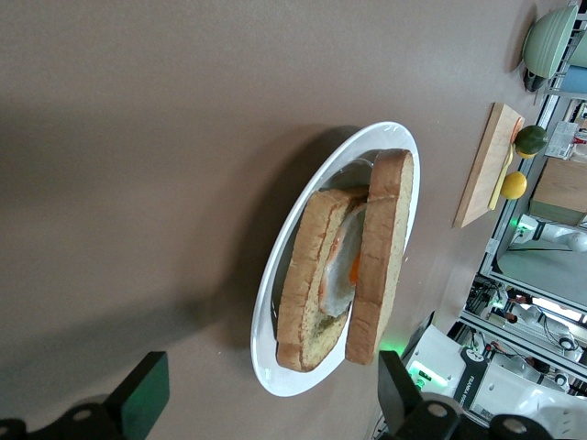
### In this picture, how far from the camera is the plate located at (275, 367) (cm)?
24.5 centimetres

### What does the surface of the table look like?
The table has a plain, smooth surface with soft shadows across it.

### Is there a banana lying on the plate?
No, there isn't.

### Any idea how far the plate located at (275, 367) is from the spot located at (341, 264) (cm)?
8.5 centimetres

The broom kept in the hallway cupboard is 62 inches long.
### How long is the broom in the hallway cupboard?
The broom is 62 inches long.

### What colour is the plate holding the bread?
The plate is white.

